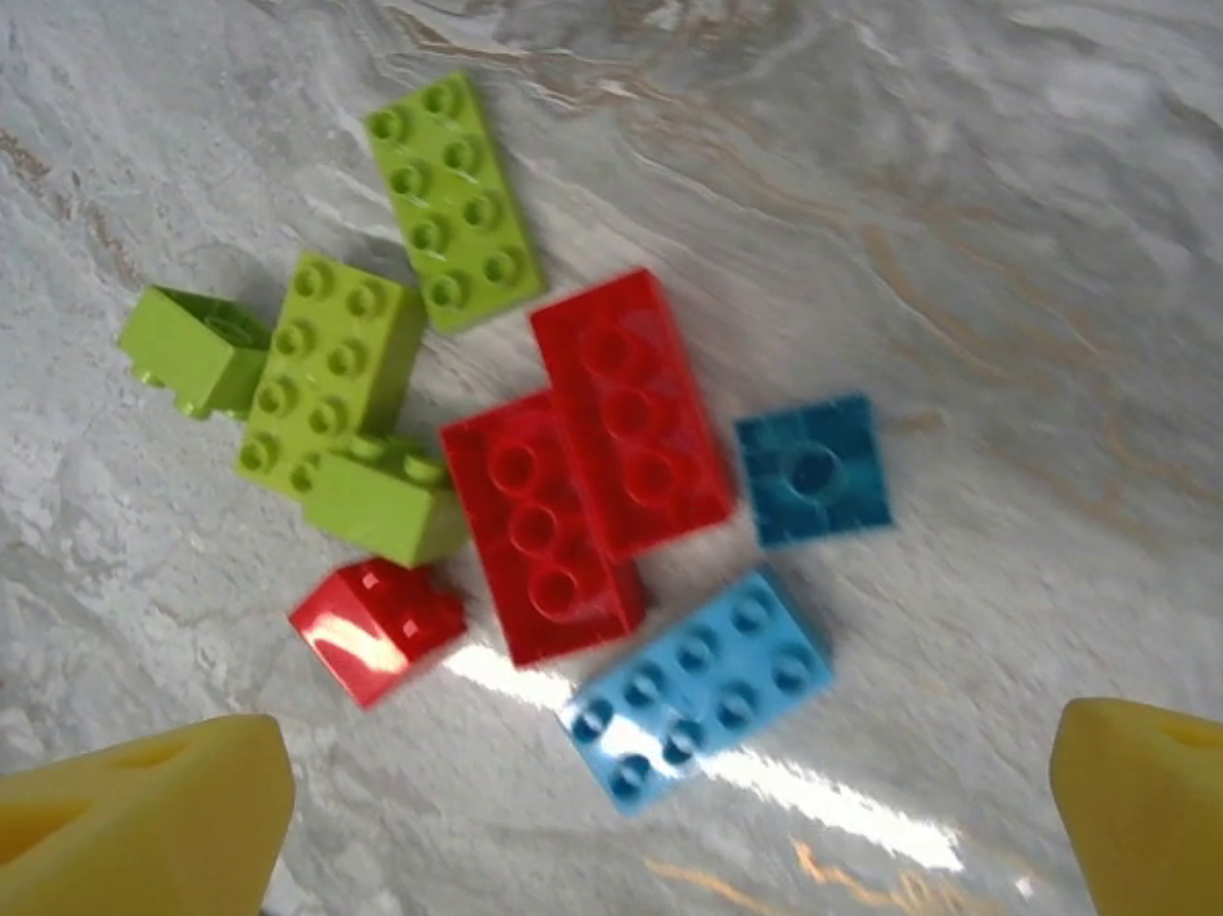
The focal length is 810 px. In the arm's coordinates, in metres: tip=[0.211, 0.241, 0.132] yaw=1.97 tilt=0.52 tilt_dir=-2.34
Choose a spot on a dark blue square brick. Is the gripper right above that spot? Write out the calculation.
Dark blue square brick: at (814, 468)
Spot straight below the gripper: (760, 603)
Error right in the image ≈ 0.013 m
Error up in the image ≈ 0.031 m
Image right, in the arm's axes = (cos(yaw), sin(yaw)) = (cos(1.97), sin(1.97)) = (-0.389, 0.921)
Image up, in the arm's axes = (-sin(yaw), cos(yaw)) = (-0.921, -0.389)
Move = error right × image right + error up × image up = 0.013 × (-0.389, 0.921) + 0.031 × (-0.921, -0.389) = (-0.034, 0.000) m
Target = tip + move = (0.211, 0.241) + (-0.034, 0.000) = (0.177, 0.241) m
Length of the move = √((-0.034)² + 0.000²) = 0.034 m
Lined up (within 0.02 m)? 0.034 ≥ 0.02, so no
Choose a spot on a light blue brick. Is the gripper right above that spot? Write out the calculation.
Light blue brick: at (701, 688)
Spot straight below the gripper: (760, 603)
Error right in the image ≈ -0.015 m
Error up in the image ≈ -0.021 m
Image right, in the arm's axes = (cos(yaw), sin(yaw)) = (cos(1.97), sin(1.97)) = (-0.389, 0.921)
Image up, in the arm's axes = (-sin(yaw), cos(yaw)) = (-0.921, -0.389)
Move = error right × image right + error up × image up = -0.015 × (-0.389, 0.921) + (-0.021) × (-0.921, -0.389) = (0.025, -0.006) m
Target = tip + move = (0.211, 0.241) + (0.025, -0.006) = (0.236, 0.235) m
Length of the move = √(0.025² + (-0.006)²) = 0.026 m
Lined up (within 0.02 m)? 0.026 ≥ 0.02, so no
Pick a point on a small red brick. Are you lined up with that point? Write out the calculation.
Small red brick: at (375, 626)
Spot straight below the gripper: (760, 603)
Error right in the image ≈ -0.092 m
Error up in the image ≈ -0.005 m
Image right, in the arm's axes = (cos(yaw), sin(yaw)) = (cos(1.97), sin(1.97)) = (-0.389, 0.921)
Image up, in the arm's axes = (-sin(yaw), cos(yaw)) = (-0.921, -0.389)
Move = error right × image right + error up × image up = -0.092 × (-0.389, 0.921) + (-0.005) × (-0.921, -0.389) = (0.040, -0.083) m
Target = tip + move = (0.211, 0.241) + (0.040, -0.083) = (0.251, 0.158) m
Length of the move = √(0.040² + (-0.083)²) = 0.092 m
Lined up (within 0.02 m)? 0.092 ≥ 0.02, so no
